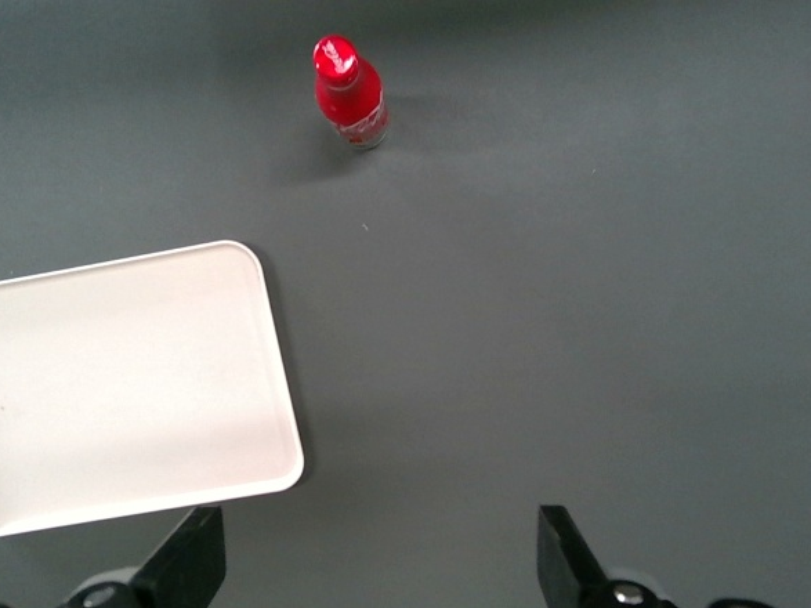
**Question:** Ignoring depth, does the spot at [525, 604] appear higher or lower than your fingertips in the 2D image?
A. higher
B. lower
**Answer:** B

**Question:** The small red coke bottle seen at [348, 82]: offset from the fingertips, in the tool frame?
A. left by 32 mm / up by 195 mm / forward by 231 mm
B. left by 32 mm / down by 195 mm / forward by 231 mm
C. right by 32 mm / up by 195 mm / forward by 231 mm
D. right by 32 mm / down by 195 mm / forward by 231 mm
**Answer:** A

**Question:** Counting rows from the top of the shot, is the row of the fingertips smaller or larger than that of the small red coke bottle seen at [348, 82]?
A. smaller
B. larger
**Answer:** B

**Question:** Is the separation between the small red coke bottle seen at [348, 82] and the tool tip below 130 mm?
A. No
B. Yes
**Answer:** A

